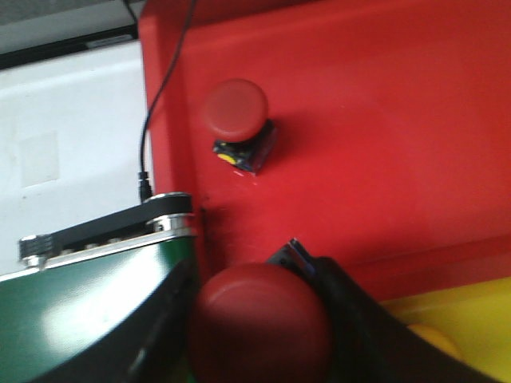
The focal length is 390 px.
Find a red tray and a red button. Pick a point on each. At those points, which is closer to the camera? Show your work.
Red tray: at (386, 173), depth ≈ 28.0 cm
Red button: at (236, 103), depth ≈ 22.8 cm
Comparison: 22.8 < 28.0
Closer to the camera: red button
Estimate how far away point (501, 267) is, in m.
0.224
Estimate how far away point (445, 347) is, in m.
0.176
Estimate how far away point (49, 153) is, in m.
0.314
